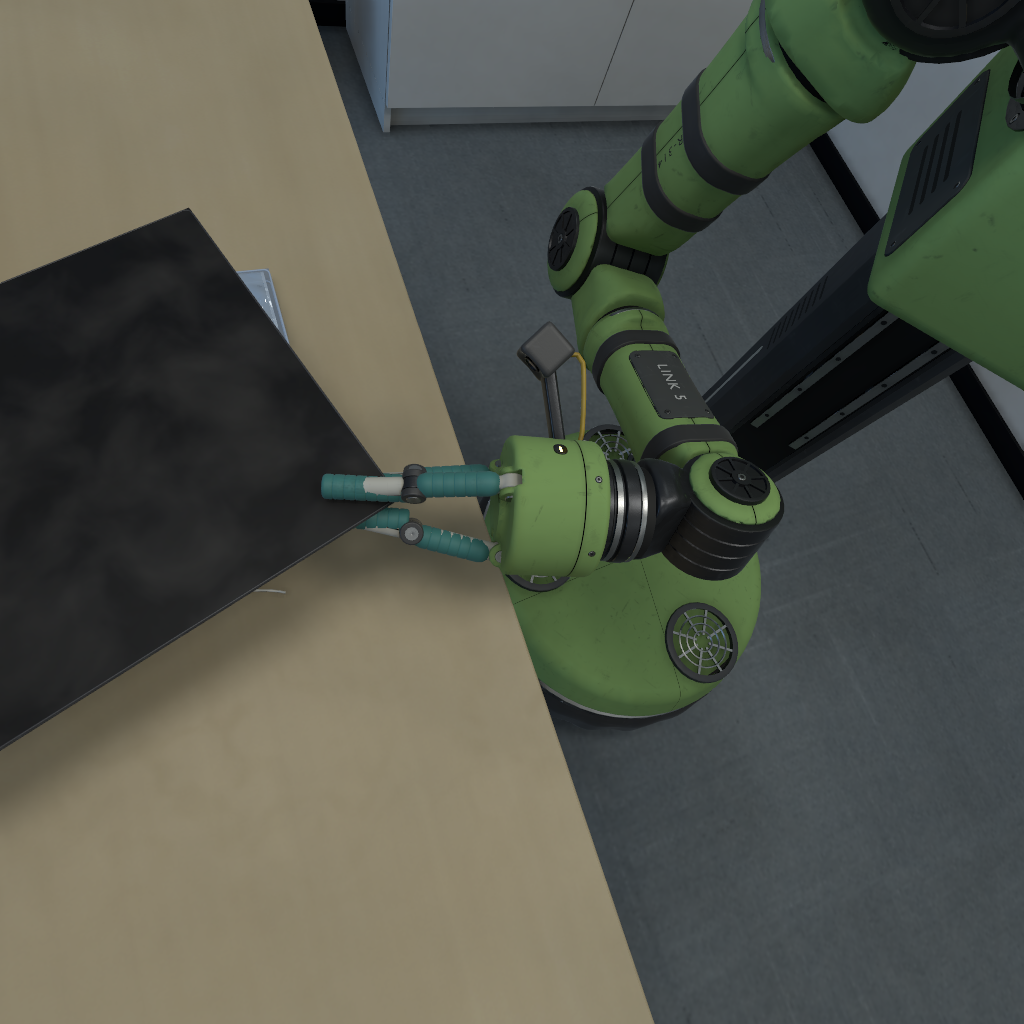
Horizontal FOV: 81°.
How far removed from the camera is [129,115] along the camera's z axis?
0.531 metres

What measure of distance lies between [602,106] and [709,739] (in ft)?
5.764

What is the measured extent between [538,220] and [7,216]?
135.7cm

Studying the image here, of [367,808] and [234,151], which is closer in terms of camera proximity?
[367,808]

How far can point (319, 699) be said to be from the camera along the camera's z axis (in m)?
0.404

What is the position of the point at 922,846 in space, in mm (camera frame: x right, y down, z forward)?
(860, 701, 1258)

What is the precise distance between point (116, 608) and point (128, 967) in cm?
20.8

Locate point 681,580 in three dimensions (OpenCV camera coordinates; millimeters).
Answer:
(302, 122, 1068)

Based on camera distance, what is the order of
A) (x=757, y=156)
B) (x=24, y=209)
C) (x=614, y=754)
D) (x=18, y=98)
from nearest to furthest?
1. (x=757, y=156)
2. (x=24, y=209)
3. (x=18, y=98)
4. (x=614, y=754)

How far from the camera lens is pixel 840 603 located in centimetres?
142.0

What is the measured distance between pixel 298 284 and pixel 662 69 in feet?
5.475

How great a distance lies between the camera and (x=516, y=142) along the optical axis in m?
1.703

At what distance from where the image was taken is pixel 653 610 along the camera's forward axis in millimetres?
1035

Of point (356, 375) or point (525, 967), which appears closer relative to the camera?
point (525, 967)

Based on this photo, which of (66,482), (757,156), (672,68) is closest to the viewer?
(66,482)

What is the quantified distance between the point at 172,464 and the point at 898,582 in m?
1.635

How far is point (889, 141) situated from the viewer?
5.930 feet

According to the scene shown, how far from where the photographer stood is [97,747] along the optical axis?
365 millimetres

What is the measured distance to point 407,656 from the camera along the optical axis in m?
0.427

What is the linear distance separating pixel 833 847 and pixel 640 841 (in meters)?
0.420

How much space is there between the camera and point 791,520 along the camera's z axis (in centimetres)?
147.1

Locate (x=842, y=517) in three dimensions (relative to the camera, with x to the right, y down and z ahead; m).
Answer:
(0.832, 0.014, 1.512)

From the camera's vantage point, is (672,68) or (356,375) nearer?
(356,375)
